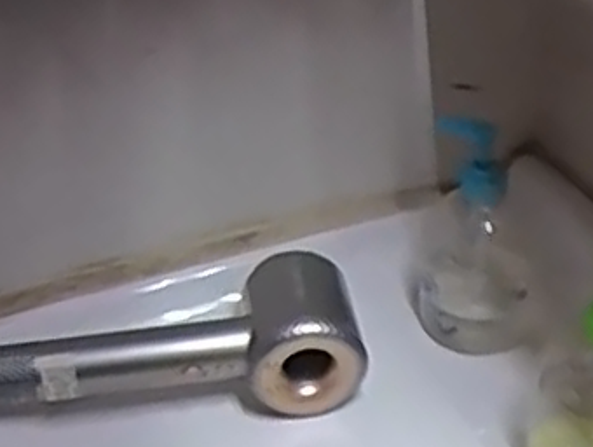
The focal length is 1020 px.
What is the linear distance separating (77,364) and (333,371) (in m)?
0.17

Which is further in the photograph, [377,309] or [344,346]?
[377,309]

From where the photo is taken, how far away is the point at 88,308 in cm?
76.4

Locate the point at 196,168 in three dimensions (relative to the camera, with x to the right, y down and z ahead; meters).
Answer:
(-0.074, -0.041, 0.761)

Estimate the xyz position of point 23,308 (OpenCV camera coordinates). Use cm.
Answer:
(-19.5, 5.9, 75.4)

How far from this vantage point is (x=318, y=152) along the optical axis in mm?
786

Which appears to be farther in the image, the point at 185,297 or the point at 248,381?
the point at 185,297

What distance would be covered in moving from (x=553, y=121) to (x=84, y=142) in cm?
34.6

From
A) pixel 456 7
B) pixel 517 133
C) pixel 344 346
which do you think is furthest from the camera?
pixel 517 133

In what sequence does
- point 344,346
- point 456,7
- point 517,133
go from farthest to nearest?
point 517,133 → point 456,7 → point 344,346

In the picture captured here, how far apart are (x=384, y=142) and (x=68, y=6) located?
29.0cm

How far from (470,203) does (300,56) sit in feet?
0.52

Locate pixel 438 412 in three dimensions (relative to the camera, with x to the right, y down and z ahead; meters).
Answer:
(0.104, 0.137, 0.750)

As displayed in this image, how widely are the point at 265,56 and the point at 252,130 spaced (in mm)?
65

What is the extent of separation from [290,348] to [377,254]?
0.470 ft

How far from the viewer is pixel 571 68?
2.461ft

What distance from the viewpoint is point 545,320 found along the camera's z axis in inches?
28.09

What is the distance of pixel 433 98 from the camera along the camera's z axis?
0.77 metres

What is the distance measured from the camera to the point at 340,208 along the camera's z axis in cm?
81.7

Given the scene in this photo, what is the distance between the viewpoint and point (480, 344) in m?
0.72

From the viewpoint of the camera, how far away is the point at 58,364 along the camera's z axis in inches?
26.55

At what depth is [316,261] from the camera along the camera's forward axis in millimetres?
730

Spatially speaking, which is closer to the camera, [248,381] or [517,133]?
[248,381]
